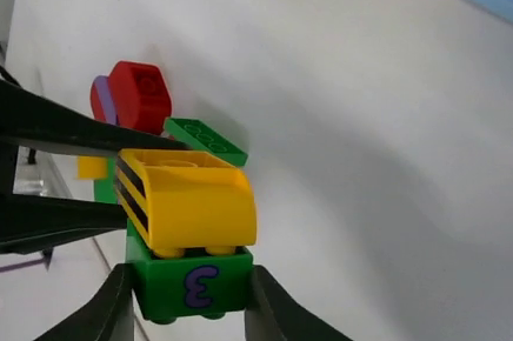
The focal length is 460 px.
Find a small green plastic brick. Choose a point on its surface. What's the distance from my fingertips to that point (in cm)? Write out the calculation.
Where the fingertips would meet: at (192, 276), depth ~ 14.9 cm
Small green plastic brick: at (191, 132), depth ~ 33.5 cm
Ahead = object depth - fingertip depth = 33.5 - 14.9 = 18.6 cm
Right of the fingertips ~ -0.5 cm
Down from the fingertips ~ -7.7 cm
Total distance = sqrt(ahead**2 + right**2 + down**2) = sqrt(18.6**2 + (-0.5)**2 + (-7.7)**2) = 20.1 cm
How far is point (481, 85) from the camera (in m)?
0.205
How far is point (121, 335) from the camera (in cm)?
10.2
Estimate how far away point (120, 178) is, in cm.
16.1
